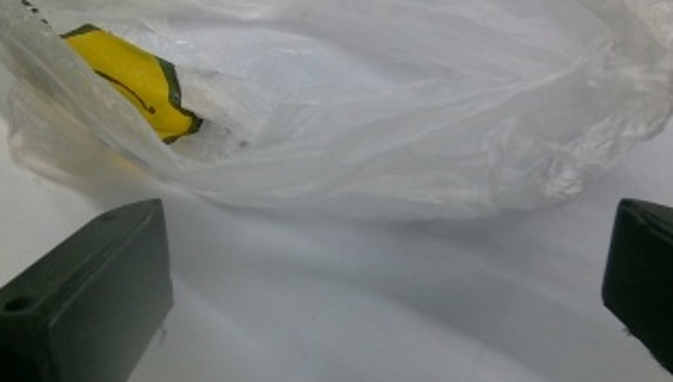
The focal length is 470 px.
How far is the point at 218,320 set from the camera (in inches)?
6.43

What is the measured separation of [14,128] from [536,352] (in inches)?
10.66

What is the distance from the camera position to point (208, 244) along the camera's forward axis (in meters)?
0.188

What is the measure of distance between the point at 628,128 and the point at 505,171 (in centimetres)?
3.3

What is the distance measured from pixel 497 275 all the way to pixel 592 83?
0.237 feet

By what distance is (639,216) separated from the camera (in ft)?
0.274

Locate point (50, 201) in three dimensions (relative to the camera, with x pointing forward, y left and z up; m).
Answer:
(0.211, 0.128, -0.005)

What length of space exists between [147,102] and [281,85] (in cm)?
7.3

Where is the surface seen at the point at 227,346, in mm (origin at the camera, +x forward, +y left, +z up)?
(156, 36, -51)

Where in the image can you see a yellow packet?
[132,78]

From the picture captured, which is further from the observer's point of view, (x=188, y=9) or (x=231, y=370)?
(x=188, y=9)

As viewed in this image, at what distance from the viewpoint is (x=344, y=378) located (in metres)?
0.146

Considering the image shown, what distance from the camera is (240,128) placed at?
22.7cm

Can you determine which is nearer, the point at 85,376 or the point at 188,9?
the point at 85,376

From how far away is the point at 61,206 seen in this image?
20.9 centimetres

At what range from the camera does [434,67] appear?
266 millimetres

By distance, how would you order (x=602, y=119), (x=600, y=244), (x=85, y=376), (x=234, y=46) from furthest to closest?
(x=234, y=46), (x=600, y=244), (x=602, y=119), (x=85, y=376)

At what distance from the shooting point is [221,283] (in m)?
0.174
